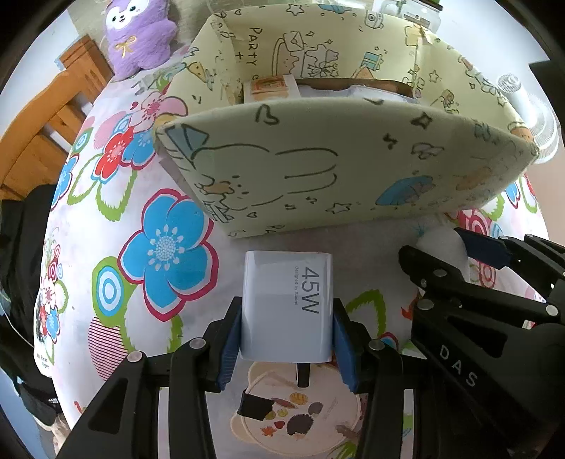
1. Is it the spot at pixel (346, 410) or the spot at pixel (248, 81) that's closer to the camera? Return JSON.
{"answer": "spot at pixel (346, 410)"}
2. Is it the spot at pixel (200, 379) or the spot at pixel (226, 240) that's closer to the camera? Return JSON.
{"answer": "spot at pixel (200, 379)"}
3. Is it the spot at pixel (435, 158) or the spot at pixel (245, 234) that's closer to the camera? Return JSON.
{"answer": "spot at pixel (435, 158)"}
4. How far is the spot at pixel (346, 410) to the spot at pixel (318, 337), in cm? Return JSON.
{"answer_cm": 6.2}
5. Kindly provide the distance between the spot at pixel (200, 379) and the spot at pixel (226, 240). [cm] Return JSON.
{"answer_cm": 9.2}
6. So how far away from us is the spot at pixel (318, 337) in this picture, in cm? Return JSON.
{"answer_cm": 9.5}
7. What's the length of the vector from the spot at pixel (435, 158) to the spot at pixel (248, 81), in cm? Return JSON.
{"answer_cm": 16.1}
